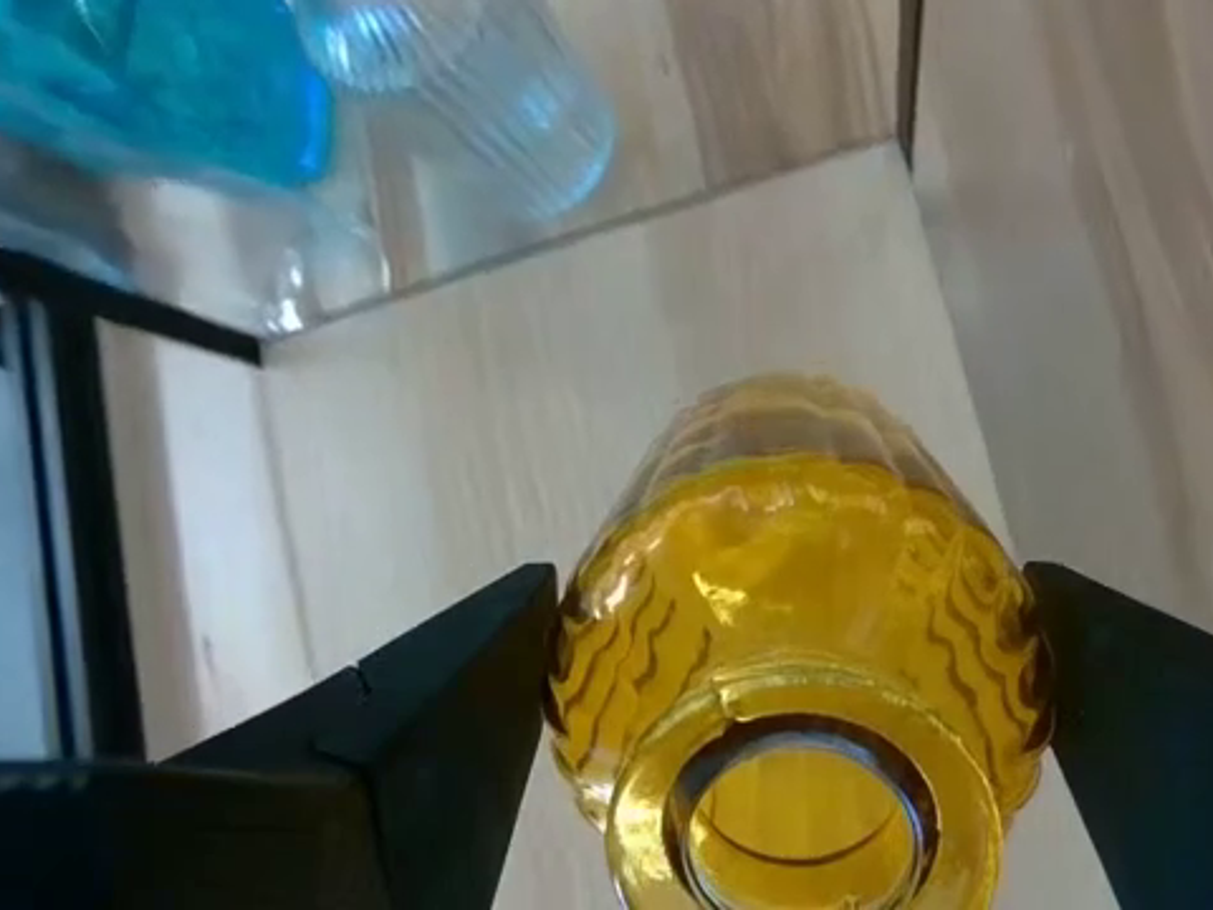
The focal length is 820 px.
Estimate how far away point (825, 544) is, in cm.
9.1
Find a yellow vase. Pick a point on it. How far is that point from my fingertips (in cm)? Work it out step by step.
Where the fingertips would meet: pixel (801, 605), depth ≈ 11.0 cm
Yellow vase: pixel (802, 719), depth ≈ 8.5 cm
Ahead = object depth − fingertip depth = 8.5 − 11.0 = -2.5 cm
Right of the fingertips ≈ -0.2 cm
Down from the fingertips ≈ 0.8 cm
Total distance = √(ahead² + right² + down²) = √((-2.5)² + (-0.2)² + 0.8²) = 2.6 cm
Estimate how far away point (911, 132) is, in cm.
26.1
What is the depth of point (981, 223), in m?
0.254
